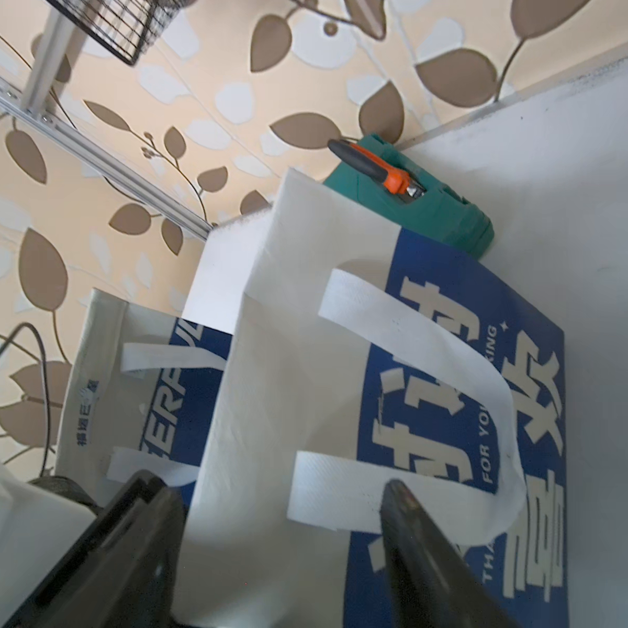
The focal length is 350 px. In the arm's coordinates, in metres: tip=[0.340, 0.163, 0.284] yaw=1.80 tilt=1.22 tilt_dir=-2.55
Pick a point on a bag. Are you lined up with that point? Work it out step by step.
Bag: at (364, 393)
Going straight down, the gripper lands at: (473, 540)
Error right in the image ≈ -0.015 m
Error up in the image ≈ 0.059 m
Image right, in the arm's axes = (cos(yaw), sin(yaw)) = (cos(1.80), sin(1.80)) = (-0.227, 0.974)
Image up, in the arm's axes = (-sin(yaw), cos(yaw)) = (-0.974, -0.227)
Move = error right × image right + error up × image up = -0.015 × (-0.227, 0.974) + 0.059 × (-0.974, -0.227) = (-0.054, -0.028) m
New position = tip + move = (0.340, 0.163) + (-0.054, -0.028) = (0.286, 0.135) m
Distance to move = √((-0.054)² + (-0.028)²) = 0.061 m
Lined up (within 0.02 m)? 0.061 ≥ 0.02, so no
